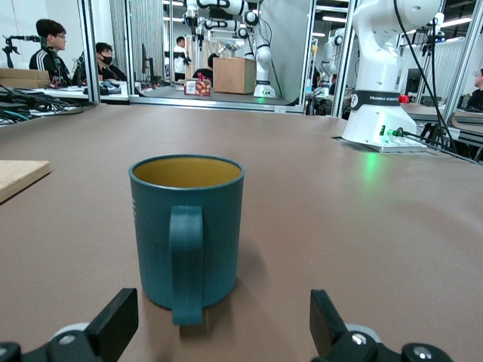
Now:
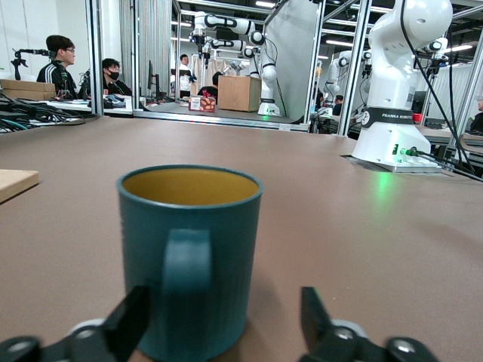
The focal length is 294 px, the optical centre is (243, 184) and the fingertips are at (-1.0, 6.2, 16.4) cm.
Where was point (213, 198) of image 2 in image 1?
[204, 181]
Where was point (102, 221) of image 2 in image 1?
[111, 204]
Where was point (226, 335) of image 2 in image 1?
[219, 288]
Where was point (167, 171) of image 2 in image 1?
[168, 160]
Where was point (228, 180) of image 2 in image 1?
[217, 166]
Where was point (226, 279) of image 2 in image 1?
[217, 242]
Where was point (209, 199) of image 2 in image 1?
[201, 182]
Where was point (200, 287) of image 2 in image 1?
[195, 249]
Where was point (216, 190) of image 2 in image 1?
[208, 175]
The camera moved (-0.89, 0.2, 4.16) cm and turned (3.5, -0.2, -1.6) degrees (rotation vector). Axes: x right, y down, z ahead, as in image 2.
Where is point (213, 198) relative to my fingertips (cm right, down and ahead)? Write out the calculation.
Same point in image 1: (204, 181)
Lens distortion: small
Without the rotation = (204, 181) rotated by (-3.5, 0.2, 1.6) degrees = (205, 198)
Shift in x = 205 - 213 = -8 px, too small to triangulate
Depth ~ 19.7 cm
Right of the camera = (x - centre x) * depth / focal length = (213 - 243) * 19.7 / 294 = -2.0 cm
Down from the camera = (y - centre y) * depth / focal length = (198 - 184) * 19.7 / 294 = 0.9 cm
Offset = (right, down, depth) - fingertips = (-2.0, 0.9, 19.7) - (-1.0, 6.2, 16.4) = (-1.0, -5.3, 3.3) cm
Between the fingers? no
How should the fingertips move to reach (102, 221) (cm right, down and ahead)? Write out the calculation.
Same point in image 1: (111, 204)
Lens distortion: small
Without the rotation = (111, 204) rotated by (-3.5, 0.2, 1.6) degrees = (111, 218)
Shift in x = 111 - 102 = 9 px, too small to triangulate
Depth ~ 31.9 cm
Right of the camera ~ -15.5 cm
Down from the camera ~ 4.1 cm
Offset = (right, down, depth) - fingertips = (-15.5, 4.1, 31.9) - (-1.0, 6.2, 16.4) = (-14.5, -2.1, 15.5) cm
Between the fingers? no
